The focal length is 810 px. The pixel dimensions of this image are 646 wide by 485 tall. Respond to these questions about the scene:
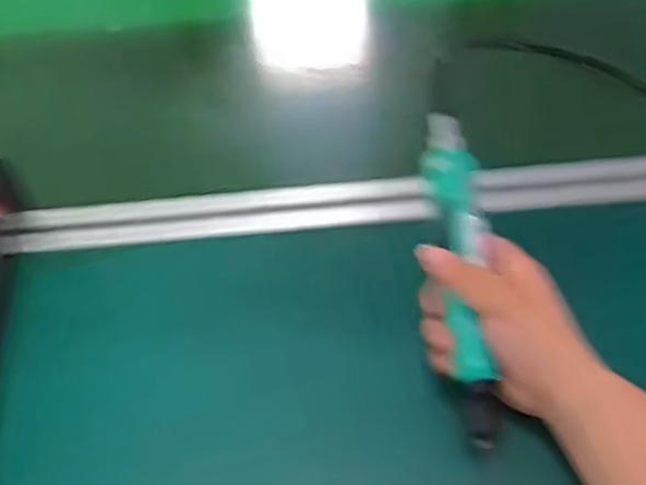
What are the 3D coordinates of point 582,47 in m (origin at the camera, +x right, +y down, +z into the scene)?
(0.333, -0.251, 1.035)

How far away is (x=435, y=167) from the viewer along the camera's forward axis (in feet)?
1.853

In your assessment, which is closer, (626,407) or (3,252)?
(626,407)

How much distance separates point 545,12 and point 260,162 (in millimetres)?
776

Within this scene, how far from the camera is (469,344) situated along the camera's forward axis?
1.696 ft

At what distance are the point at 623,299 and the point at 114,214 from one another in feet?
1.328

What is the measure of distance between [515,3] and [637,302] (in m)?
0.605

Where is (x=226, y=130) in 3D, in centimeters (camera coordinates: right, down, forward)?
(-18.2, -21.0, 152.3)

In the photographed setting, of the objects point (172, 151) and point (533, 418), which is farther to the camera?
point (172, 151)

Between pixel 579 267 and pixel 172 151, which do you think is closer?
pixel 579 267

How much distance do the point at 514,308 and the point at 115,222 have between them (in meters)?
0.318

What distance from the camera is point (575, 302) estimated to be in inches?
26.57

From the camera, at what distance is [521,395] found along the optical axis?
50.6 cm

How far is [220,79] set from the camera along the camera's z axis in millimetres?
1460

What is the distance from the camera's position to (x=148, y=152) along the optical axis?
1.515 m

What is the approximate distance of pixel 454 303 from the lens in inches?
20.57

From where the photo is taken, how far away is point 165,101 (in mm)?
1465

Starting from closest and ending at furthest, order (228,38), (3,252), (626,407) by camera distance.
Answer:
(626,407), (3,252), (228,38)

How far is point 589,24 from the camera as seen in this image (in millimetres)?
1003

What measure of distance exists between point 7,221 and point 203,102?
875 mm

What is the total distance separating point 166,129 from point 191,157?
0.071m

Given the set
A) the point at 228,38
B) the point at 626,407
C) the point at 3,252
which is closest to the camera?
the point at 626,407

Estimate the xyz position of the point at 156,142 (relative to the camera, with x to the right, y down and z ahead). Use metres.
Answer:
(-0.309, -0.186, 1.507)
